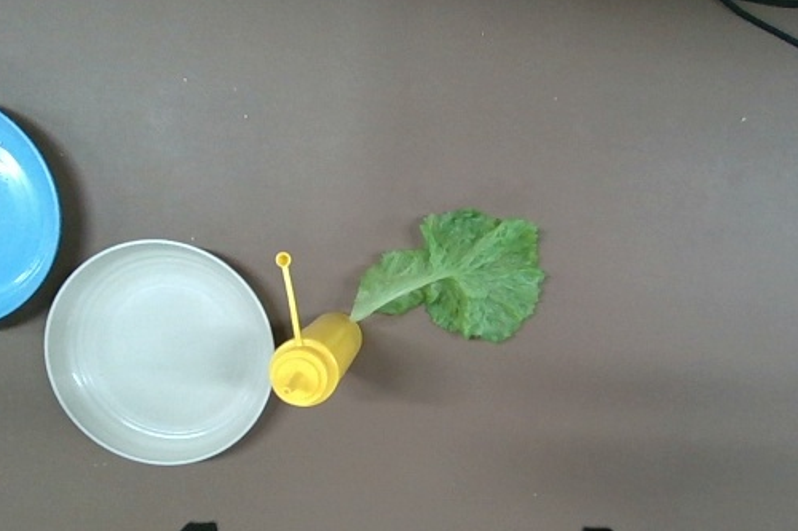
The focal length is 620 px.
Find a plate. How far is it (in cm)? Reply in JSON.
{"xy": [160, 346], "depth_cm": 54.8}
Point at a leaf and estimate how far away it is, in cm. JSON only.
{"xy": [476, 275], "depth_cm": 53.3}
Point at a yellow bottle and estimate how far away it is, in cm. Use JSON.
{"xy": [308, 365], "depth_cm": 40.7}
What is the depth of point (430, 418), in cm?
57.1
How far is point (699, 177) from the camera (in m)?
0.55
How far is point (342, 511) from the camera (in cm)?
58.2
